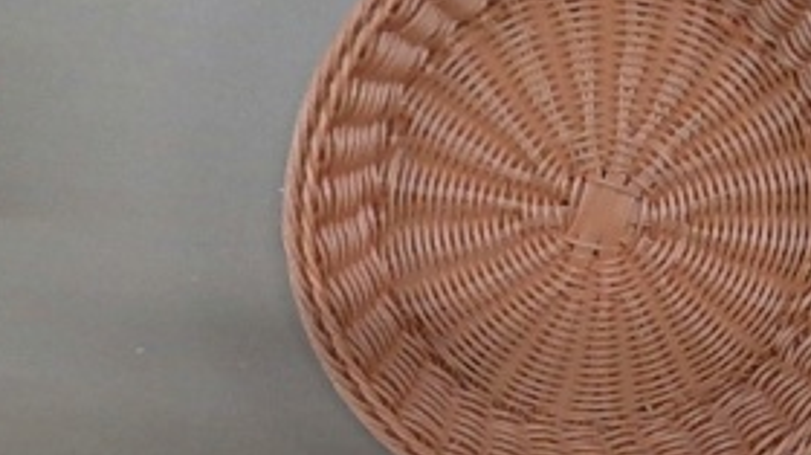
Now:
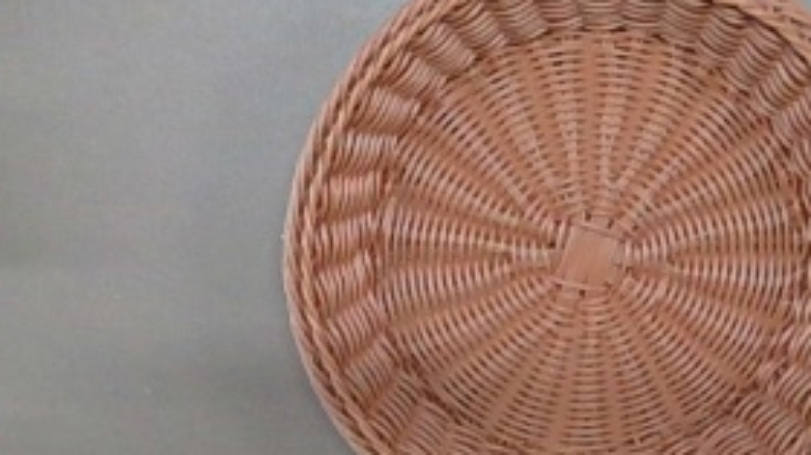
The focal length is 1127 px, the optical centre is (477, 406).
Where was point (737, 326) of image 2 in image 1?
[756, 289]
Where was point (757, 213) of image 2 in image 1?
[780, 171]
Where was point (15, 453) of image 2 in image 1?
[1, 414]
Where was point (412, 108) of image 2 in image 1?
[420, 55]
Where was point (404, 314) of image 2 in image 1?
[408, 273]
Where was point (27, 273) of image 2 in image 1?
[12, 225]
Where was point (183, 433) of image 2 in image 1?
[177, 394]
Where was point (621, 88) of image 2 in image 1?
[641, 37]
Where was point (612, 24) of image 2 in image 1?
out of view
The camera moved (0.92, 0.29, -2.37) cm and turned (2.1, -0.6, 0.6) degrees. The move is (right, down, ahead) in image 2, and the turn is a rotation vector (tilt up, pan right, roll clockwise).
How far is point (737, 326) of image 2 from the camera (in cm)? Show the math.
Match in image 1: (756, 289)
Lens distortion: small
Without the rotation = (756, 289) rotated by (-2.1, 0.6, -0.6) degrees = (767, 327)
Parallax in x = 767 − 737 = 30 px
Pixels from centre = 767 − 477 = 290 px
Depth = (focal length × move right − pixels from centre × move ahead) ÷ parallax = (1127 × 0.92 − 290 × (-2.37)) ÷ 30 = (1036.84 − (-687.3)) ÷ 30 = 1724.14 ÷ 30 = 57.5 cm
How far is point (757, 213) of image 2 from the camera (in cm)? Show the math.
Match in image 1: (780, 171)
Lens distortion: small
Without the rotation = (780, 171) rotated by (-2.1, 0.6, -0.6) degrees = (788, 210)
Parallax in x = 788 − 757 = 31 px
Pixels from centre = 788 − 477 = 311 px
Depth = (focal length × move right − pixels from centre × move ahead) ÷ parallax = (1127 × 0.92 − 311 × (-2.37)) ÷ 31 = (1036.84 − (-737.07)) ÷ 31 = 1773.91 ÷ 31 = 57.2 cm
